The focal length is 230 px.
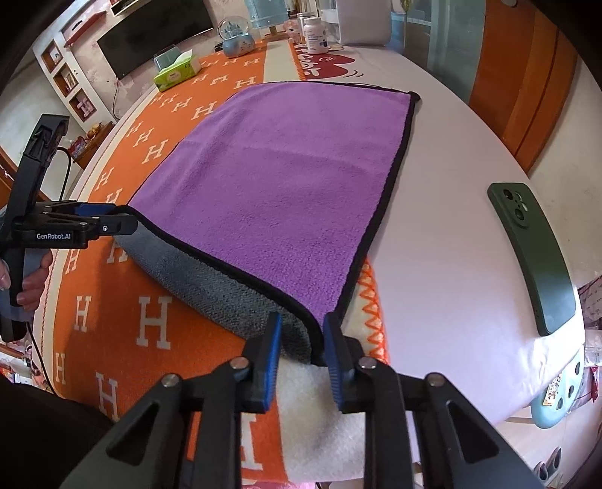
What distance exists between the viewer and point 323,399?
123 mm

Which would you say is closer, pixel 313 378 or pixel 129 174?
pixel 313 378

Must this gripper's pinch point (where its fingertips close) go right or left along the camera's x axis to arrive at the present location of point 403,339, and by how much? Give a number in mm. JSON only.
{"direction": "right", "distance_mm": 65}

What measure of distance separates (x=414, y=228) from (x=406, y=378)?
126 mm

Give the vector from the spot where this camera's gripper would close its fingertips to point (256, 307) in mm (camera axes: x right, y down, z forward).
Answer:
(-29, -6, 8)

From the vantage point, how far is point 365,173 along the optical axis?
18.7 centimetres

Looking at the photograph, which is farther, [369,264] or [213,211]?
[213,211]

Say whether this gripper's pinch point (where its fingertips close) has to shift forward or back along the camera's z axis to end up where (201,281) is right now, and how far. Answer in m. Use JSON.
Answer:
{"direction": "forward", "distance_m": 0.023}

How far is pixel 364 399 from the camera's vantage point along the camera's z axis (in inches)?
2.49

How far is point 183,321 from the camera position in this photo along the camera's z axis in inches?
6.30

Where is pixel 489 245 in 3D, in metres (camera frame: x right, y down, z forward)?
(0.158, -0.011, 0.147)

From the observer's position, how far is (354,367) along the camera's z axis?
74 mm

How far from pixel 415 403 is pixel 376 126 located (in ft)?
0.835

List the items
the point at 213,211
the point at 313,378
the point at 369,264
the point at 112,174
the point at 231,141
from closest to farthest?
the point at 313,378, the point at 369,264, the point at 213,211, the point at 231,141, the point at 112,174

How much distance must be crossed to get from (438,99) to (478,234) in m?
0.255

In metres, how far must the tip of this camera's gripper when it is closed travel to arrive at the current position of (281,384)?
0.047

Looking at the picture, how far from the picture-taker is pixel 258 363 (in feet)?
0.252

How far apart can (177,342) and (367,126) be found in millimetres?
279

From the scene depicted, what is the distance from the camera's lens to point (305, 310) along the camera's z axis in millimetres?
126

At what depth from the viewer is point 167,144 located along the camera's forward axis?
287 millimetres

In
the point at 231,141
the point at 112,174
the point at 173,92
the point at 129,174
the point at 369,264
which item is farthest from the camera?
the point at 173,92

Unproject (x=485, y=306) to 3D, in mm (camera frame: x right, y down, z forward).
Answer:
(137, 36, 129)

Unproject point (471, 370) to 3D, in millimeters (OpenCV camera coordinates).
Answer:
(117, 78, 113)

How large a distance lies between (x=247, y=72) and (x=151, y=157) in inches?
11.69

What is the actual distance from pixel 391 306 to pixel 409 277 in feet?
0.080

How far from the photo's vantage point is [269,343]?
8.9cm

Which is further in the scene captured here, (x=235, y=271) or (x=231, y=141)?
(x=231, y=141)
